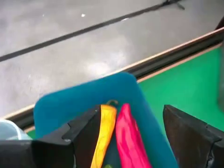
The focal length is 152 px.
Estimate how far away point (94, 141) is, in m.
0.09
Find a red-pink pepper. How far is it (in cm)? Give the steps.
Location: (128, 135)
Endpoints: (116, 143), (140, 134)
Size in the image = √((140 − 116)² + (143 − 134)²) = 26 px
True size ≈ 3.1 cm
Distance = focal length × true size ÷ size in the image = 152 × 3.1 ÷ 26 = 18.1 cm
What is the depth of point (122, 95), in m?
0.22
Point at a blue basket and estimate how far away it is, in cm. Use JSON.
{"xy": [61, 105], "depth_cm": 22.0}
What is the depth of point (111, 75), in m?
0.22
